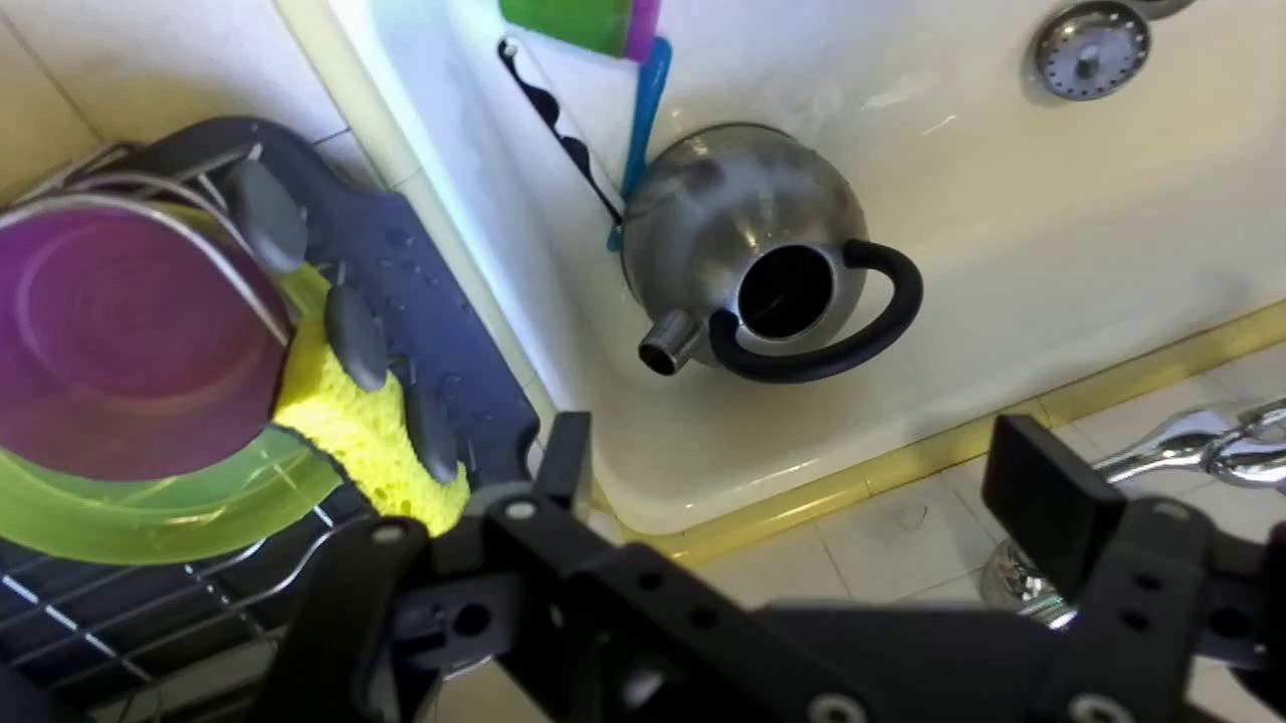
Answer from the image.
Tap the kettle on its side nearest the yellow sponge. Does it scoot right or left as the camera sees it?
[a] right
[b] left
a
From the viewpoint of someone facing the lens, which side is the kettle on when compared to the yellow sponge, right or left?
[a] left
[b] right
a
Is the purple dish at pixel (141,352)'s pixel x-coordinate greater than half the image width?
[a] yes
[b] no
b
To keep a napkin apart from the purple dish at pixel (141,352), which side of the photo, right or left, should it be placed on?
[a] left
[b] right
b
